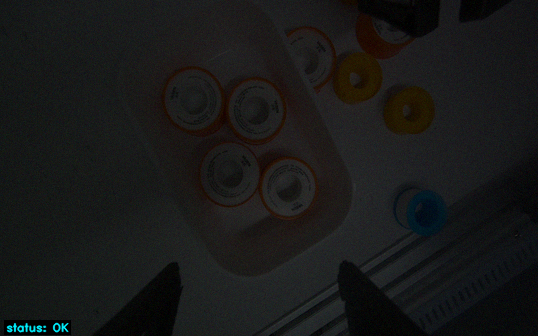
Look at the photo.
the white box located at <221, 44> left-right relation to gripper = Left
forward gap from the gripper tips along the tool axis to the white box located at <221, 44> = 20 cm
